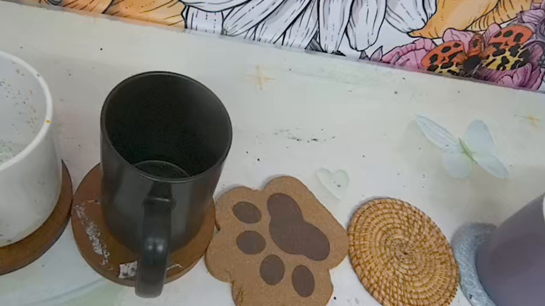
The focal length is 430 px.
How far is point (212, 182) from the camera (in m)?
0.26
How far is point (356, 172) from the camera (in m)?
0.43
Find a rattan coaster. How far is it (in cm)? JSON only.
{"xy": [402, 259], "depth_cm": 37.9}
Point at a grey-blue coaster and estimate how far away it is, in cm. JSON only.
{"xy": [469, 238], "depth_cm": 41.4}
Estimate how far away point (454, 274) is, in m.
0.39
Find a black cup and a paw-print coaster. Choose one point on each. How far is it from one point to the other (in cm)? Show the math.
Black cup: at (167, 125), depth ~ 31.2 cm
Paw-print coaster: at (276, 249), depth ~ 35.0 cm
Offset in the image plane ~ 12.3 cm
Depth offset = 35.0 - 31.2 = 3.8 cm
Total distance = sqrt(offset in the image plane**2 + depth offset**2) = sqrt(12.3**2 + 3.8**2) = 12.9 cm
